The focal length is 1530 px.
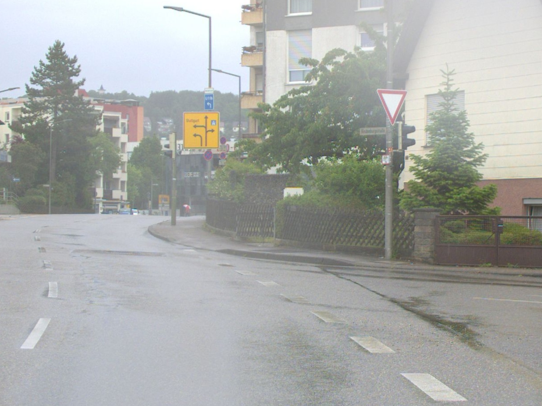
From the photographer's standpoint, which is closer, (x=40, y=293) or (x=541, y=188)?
(x=40, y=293)

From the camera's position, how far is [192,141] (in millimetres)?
62508

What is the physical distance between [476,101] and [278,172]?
16.8 metres

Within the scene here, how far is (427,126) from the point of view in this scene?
3856cm

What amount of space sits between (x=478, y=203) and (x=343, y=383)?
20.3 m

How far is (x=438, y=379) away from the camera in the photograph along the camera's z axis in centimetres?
1224

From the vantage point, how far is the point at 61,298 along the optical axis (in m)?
19.4

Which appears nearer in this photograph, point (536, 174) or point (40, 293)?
point (40, 293)

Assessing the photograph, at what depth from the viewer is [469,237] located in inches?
1225

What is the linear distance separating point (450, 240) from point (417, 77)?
8534mm

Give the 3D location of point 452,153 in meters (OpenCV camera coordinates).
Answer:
(3.77, -1.03, 31.80)

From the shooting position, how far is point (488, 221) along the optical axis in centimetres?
3178

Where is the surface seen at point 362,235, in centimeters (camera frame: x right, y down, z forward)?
(196, 70, 3293)

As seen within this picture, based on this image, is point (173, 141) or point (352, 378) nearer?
point (352, 378)

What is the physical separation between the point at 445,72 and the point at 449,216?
774cm

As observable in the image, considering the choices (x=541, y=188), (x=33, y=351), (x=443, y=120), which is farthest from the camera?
(x=443, y=120)

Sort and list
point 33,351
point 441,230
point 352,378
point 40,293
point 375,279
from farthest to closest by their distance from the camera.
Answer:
point 441,230
point 375,279
point 40,293
point 33,351
point 352,378

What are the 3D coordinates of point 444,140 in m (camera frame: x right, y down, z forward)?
(4.31, -1.56, 38.00)

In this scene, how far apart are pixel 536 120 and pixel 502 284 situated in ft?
34.8

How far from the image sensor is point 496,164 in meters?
35.8

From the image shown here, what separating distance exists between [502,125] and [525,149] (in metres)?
1.06

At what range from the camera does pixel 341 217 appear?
3366cm

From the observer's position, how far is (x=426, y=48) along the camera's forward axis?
3848 cm
